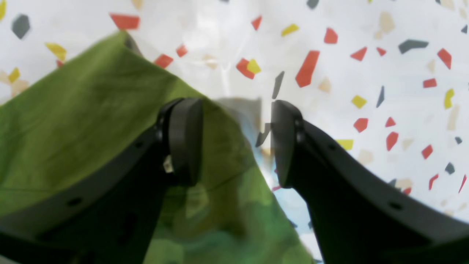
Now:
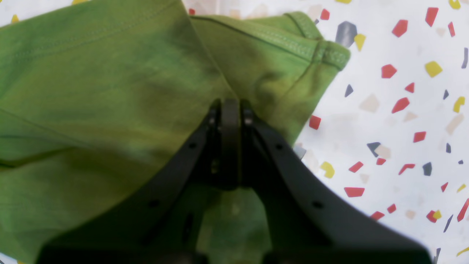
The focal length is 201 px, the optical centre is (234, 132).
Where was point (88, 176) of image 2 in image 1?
out of view
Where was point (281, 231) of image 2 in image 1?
on the gripper
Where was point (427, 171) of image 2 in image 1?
out of view
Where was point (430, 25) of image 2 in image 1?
out of view
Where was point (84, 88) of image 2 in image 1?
out of view
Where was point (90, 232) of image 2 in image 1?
on the gripper
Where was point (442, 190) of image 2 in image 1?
out of view
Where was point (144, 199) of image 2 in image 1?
on the gripper
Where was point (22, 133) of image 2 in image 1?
out of view
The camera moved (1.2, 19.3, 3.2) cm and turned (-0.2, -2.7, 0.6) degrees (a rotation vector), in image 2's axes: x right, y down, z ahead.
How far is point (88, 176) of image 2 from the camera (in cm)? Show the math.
Same point in image 1: out of view, so can't triangulate
Depth ≈ 12.3 cm
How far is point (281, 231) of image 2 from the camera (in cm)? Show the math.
Same point in image 1: it moves with the camera, so can't triangulate
Depth ≈ 7.3 cm
